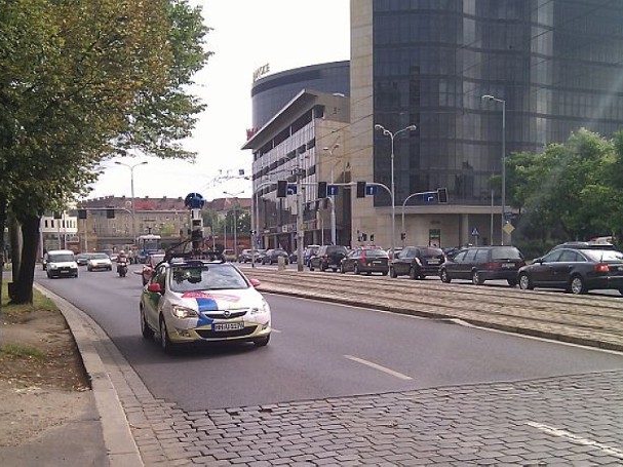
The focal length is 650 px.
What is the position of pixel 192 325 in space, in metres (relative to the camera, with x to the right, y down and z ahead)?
(-1.80, 1.40, 9.81)

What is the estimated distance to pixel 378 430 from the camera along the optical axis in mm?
5837

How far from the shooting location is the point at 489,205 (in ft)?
246

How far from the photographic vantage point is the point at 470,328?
12601 mm

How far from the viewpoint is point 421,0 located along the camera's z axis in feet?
239

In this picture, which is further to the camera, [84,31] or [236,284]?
[236,284]

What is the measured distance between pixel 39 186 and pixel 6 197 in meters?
0.60

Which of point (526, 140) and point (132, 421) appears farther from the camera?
point (526, 140)

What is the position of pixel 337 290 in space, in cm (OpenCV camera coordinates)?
(89, 200, 2255)

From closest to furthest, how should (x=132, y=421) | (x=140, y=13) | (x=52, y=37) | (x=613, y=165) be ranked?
(x=132, y=421) < (x=52, y=37) < (x=140, y=13) < (x=613, y=165)

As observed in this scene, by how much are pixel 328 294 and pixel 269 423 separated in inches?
592

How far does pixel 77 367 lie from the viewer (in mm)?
9390

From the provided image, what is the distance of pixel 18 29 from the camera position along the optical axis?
771 cm

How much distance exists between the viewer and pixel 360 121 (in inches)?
3042

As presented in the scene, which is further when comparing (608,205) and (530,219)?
(530,219)

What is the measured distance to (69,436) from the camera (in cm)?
565

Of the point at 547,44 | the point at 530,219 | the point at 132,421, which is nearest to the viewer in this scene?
the point at 132,421

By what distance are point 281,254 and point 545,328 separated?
2041 inches

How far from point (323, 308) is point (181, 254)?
4168 millimetres

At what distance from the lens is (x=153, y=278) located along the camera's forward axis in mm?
12430

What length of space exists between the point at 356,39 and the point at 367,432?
248ft

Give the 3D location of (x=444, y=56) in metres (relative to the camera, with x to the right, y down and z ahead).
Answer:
(14.98, -19.82, 72.97)

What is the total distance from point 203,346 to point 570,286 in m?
13.0
